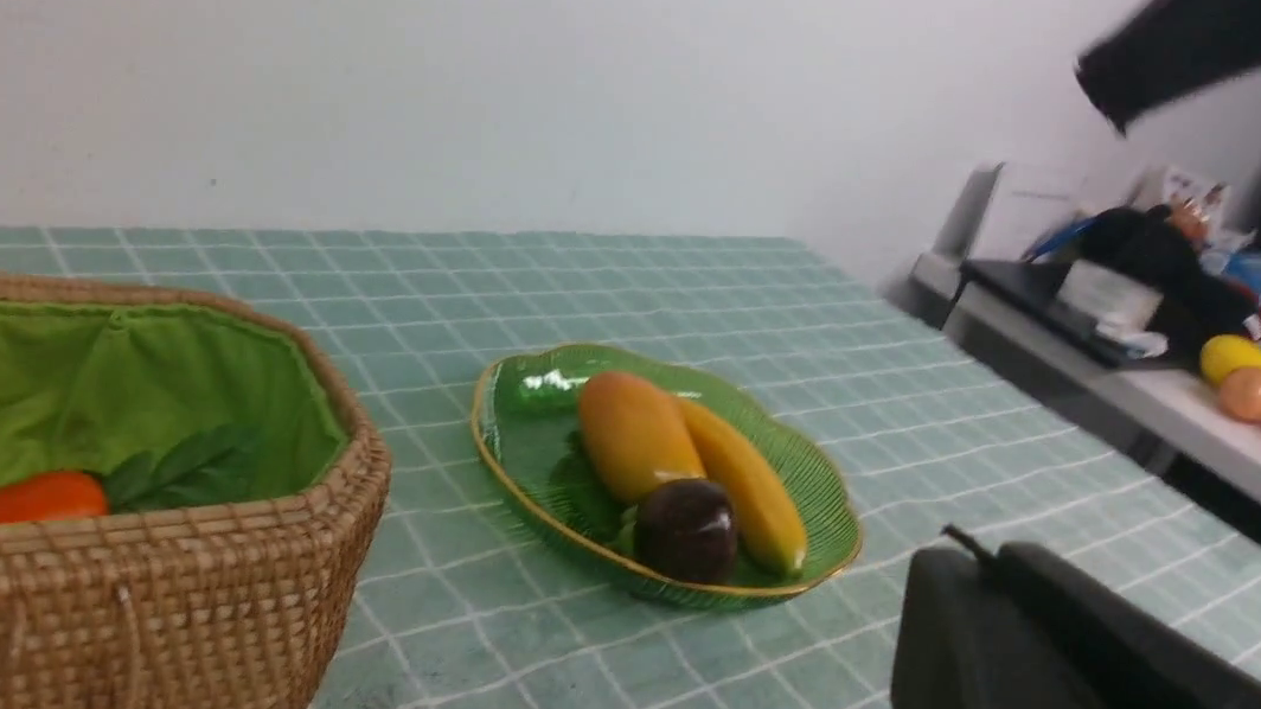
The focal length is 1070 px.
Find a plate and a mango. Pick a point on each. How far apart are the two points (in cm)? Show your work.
Plate: at (527, 383), depth ≈ 68.5 cm
Mango: at (638, 445), depth ≈ 61.1 cm
Difference across the image ≈ 7.3 cm
Depth difference = 68.5 - 61.1 = 7.4 cm
Straight-line distance = sqrt(difference across the image^2 + depth difference^2) = sqrt(7.3^2 + 7.4^2) = 10.4 cm
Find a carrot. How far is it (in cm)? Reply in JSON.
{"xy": [59, 496], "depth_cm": 41.8}
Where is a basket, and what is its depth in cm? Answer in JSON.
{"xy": [96, 640], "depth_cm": 32.9}
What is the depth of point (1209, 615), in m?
0.742
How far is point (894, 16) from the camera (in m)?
1.099
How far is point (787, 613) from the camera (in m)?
0.596
